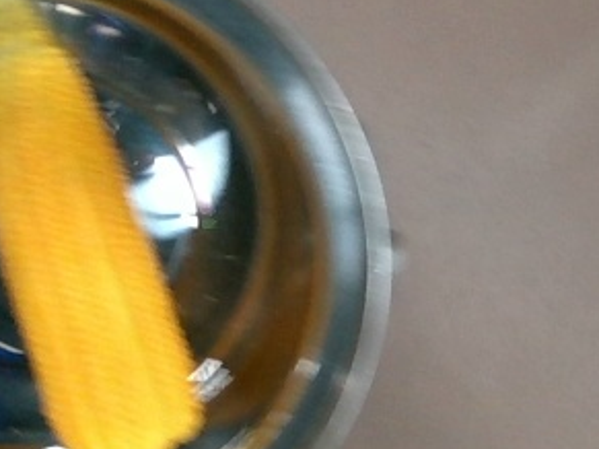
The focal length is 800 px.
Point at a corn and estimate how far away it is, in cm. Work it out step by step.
Pixel: (79, 266)
Endpoints: (7, 285), (148, 241)
Span in pixels = sqrt((148 - 7)**2 + (285 - 241)**2) = 148 px
Real span ~ 4.7 cm
Distance from the camera = focal length * real span / span in pixels = 800 * 4.7 / 148 = 25.4 cm
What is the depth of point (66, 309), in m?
0.26
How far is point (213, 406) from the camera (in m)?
0.31
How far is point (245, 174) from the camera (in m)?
0.33
